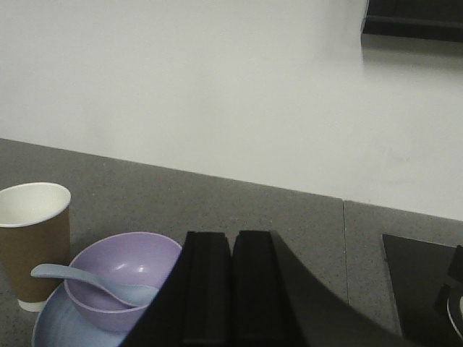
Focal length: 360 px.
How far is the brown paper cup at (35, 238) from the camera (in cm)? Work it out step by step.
Physical size ~ 14.8 cm
Edges: (35, 183), (35, 311)
Size in pixels = 311 - 183 = 128 px
Distance = focal length * physical size / size in pixels = 360 * 14.8 / 128 = 41.6 cm
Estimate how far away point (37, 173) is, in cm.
71.5
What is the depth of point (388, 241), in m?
0.577
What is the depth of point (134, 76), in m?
0.714
